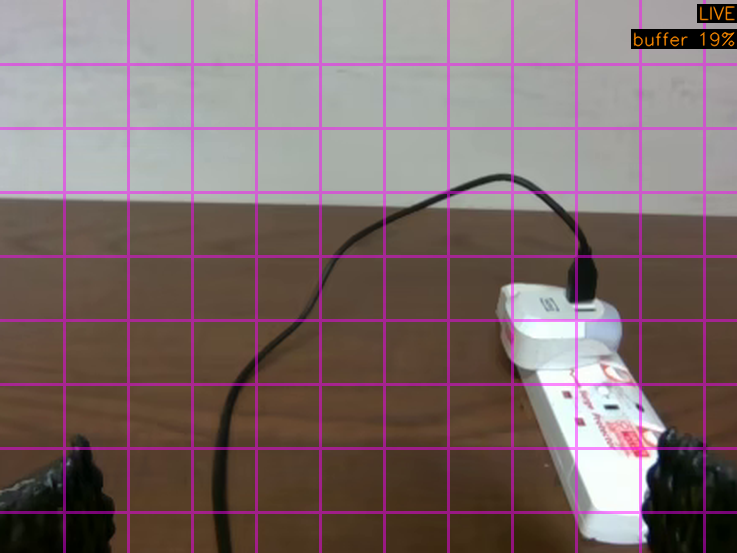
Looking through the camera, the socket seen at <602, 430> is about 30 cm away.
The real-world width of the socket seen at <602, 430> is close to 6 cm.
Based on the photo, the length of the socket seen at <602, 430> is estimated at 10 cm.
